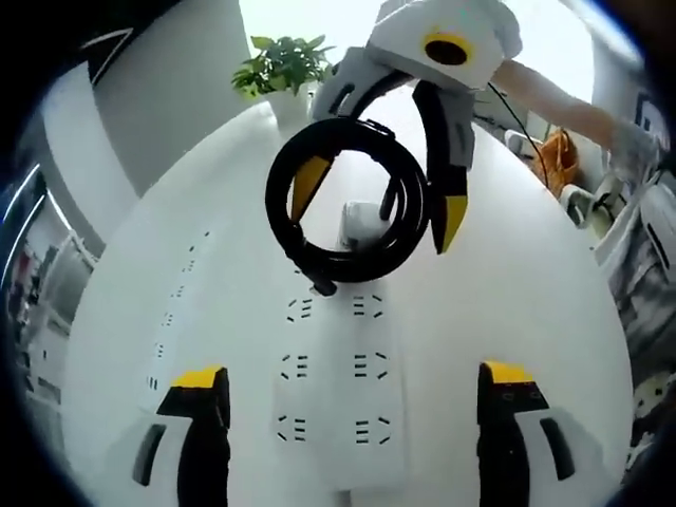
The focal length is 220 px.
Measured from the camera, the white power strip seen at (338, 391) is 127 millimetres away.
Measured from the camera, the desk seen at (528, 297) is 172 millimetres away.
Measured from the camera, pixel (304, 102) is 619 millimetres away.
